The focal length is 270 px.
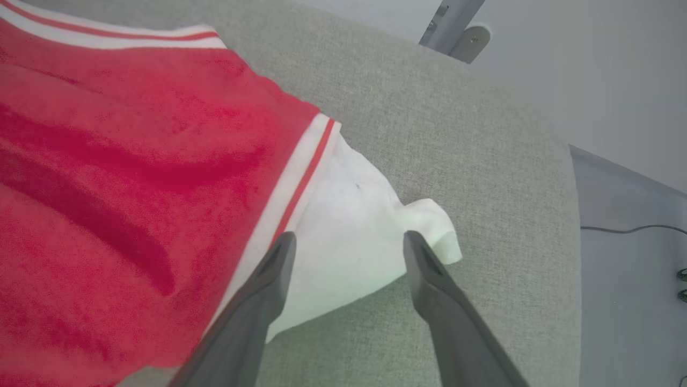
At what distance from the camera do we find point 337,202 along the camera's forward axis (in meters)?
0.163

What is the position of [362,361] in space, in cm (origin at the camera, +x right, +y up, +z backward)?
(1.2, -10.2, -15.8)

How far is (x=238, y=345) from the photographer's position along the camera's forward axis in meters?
0.061

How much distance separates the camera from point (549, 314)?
0.656 ft

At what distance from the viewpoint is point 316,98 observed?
20.2 cm

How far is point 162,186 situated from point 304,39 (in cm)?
15.9

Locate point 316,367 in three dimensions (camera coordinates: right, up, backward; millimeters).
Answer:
(-14, -101, -151)

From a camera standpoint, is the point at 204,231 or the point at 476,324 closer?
the point at 476,324

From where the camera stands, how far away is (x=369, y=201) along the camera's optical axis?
167mm

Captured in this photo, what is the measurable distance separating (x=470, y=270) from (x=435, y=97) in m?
0.149

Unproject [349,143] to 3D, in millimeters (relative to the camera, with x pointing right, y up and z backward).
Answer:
(5, 36, -197)

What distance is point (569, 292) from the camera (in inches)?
8.16

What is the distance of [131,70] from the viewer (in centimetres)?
16.0

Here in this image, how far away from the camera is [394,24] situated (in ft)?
1.096

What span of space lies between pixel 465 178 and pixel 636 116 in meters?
0.544

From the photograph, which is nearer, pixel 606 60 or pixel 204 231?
pixel 204 231

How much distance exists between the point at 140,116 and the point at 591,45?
1.824 feet

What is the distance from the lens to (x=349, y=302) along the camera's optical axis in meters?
0.164

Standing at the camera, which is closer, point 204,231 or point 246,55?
point 204,231

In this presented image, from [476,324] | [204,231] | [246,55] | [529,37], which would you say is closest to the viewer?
[476,324]

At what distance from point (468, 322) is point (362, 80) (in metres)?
0.198

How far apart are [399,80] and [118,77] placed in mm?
202

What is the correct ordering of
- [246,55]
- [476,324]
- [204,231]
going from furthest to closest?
[246,55] → [204,231] → [476,324]
